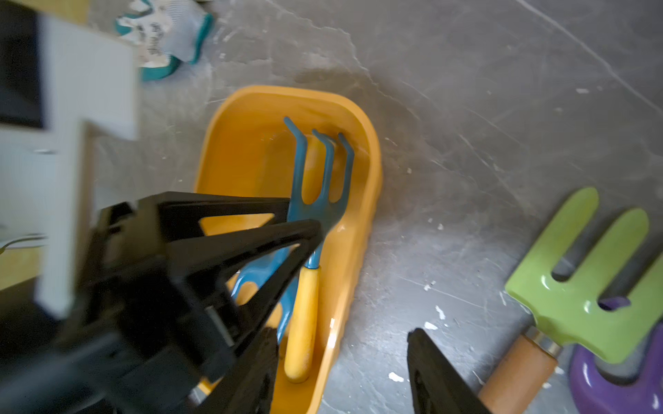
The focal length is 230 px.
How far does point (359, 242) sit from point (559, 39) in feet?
0.69

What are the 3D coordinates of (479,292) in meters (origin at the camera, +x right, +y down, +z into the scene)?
(0.113, 0.063, 0.186)

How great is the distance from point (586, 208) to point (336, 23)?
0.27 meters

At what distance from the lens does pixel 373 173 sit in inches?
6.08

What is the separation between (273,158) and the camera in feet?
0.86

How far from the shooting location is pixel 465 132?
0.643 feet

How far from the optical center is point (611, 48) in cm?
16.5

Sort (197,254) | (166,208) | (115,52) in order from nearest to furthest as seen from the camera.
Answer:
(115,52), (197,254), (166,208)

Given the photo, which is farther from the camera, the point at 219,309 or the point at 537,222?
the point at 537,222

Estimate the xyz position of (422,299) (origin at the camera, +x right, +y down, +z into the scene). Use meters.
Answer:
(0.072, 0.074, 0.201)

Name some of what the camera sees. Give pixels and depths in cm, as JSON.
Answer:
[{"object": "storage box", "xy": [373, 161], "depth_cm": 15.5}, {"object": "blue metal rake", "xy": [325, 186], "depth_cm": 19.2}]

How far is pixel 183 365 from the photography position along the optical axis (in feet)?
0.30

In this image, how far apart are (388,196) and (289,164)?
0.11 m

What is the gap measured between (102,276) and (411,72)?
0.25 metres

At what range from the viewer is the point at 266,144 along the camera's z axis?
0.26 m

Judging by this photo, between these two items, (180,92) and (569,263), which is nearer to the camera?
(569,263)

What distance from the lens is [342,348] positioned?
22.4 centimetres

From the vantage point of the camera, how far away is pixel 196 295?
94 mm
